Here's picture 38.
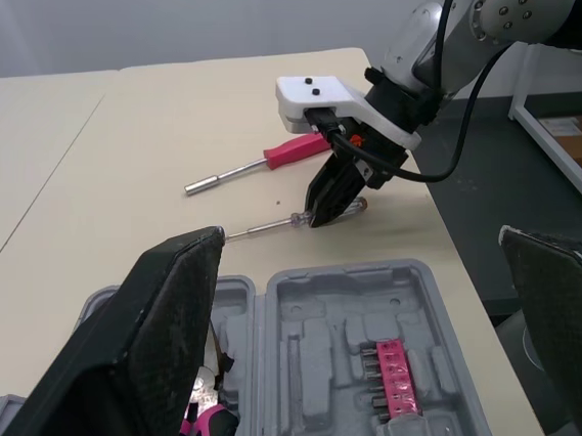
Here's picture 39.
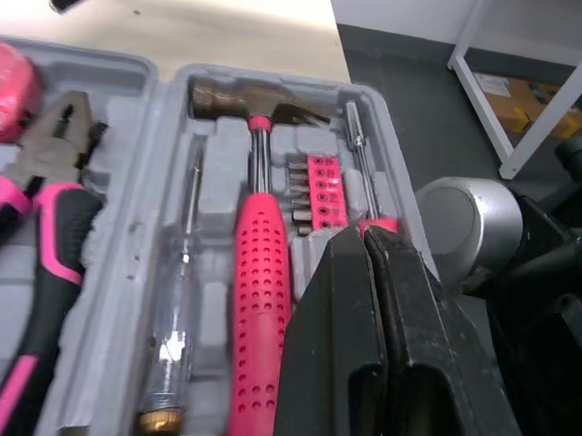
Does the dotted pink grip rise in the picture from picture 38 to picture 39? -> Yes
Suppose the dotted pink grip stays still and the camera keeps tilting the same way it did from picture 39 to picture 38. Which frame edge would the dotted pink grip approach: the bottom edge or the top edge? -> The bottom edge
